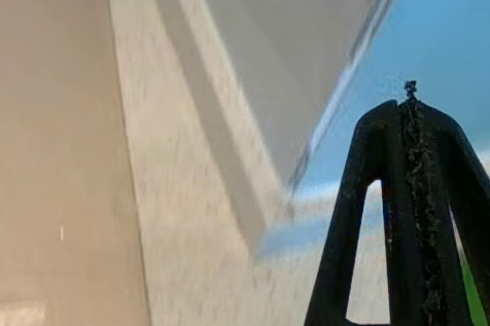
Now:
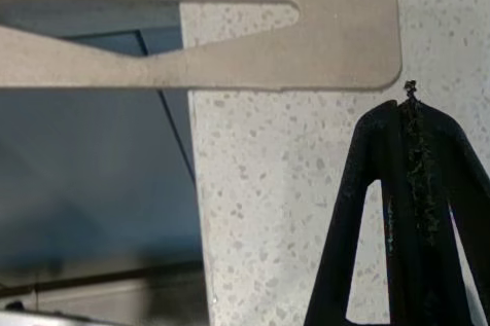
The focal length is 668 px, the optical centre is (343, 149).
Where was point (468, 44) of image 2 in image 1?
[218, 315]
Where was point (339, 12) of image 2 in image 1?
[87, 304]
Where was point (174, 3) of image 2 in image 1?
out of view
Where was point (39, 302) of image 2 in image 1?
out of view
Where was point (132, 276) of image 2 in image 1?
out of view
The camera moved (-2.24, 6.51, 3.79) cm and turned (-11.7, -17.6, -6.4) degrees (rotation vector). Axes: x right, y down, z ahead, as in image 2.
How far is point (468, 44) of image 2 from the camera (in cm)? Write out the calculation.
Match in image 1: (218, 315)
Lens distortion: small
With the camera's turn undone = (218, 315) rotated by (11.7, 17.6, 6.4) degrees = (416, 170)
Disparity in y = 170 − 44 = 126 px
Pixels from centre = 170 − 149 = 21 px
Depth = (focal length × move down − pixels from centre × move ahead) / disparity = (668 × 6.51 − 21 × 3.79) / 126 = (4348.68 − 79.59) / 126 = 4269.09 / 126 = 33.9 cm
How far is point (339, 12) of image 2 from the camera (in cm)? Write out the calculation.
Match in image 1: (87, 304)
Lens distortion: small
With the camera's turn undone = (87, 304) rotated by (11.7, 17.6, 6.4) degrees = (300, 143)
Disparity in y = 143 − 12 = 131 px
Pixels from centre = 143 − 149 = -6 px
Depth = (focal length × move down − pixels from centre × move ahead) / disparity = (668 × 6.51 − (-6) × 3.79) / 131 = (4348.68 − (-22.74)) / 131 = 4371.42 / 131 = 33.4 cm
